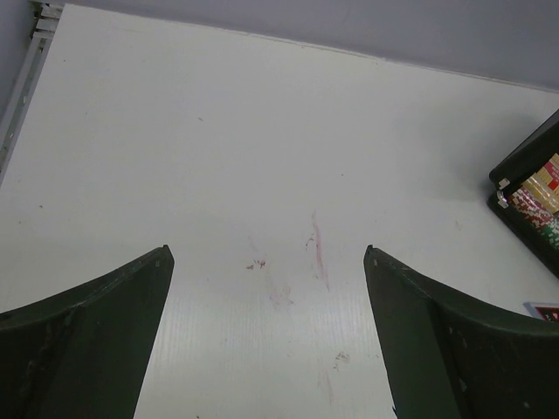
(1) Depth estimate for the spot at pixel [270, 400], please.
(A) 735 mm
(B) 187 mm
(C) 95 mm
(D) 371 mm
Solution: (D)
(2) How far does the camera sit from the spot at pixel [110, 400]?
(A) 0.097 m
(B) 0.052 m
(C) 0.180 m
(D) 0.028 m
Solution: (A)
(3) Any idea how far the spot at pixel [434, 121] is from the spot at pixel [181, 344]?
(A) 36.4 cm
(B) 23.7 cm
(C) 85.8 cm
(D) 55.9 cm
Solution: (D)
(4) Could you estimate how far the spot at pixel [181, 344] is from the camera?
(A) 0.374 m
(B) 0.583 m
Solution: (A)
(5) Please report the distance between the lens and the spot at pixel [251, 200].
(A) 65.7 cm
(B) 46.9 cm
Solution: (B)
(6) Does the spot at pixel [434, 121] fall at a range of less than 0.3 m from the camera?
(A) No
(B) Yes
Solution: (A)
